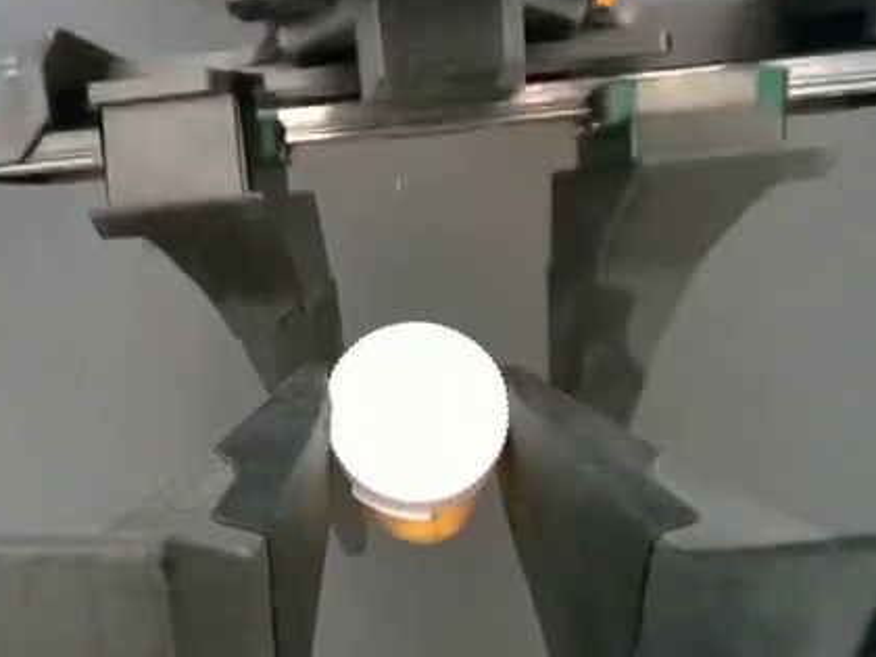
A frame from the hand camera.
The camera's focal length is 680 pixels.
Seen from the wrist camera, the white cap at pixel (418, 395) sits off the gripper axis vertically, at 0.8cm up.
